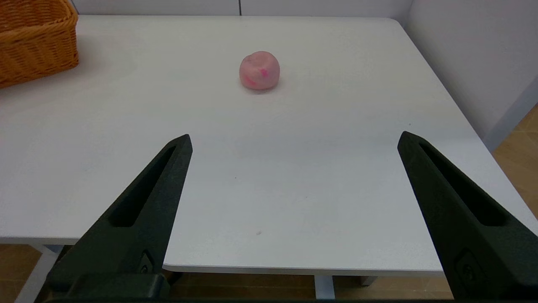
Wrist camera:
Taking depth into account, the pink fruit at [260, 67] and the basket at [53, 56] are 33.6 cm apart.
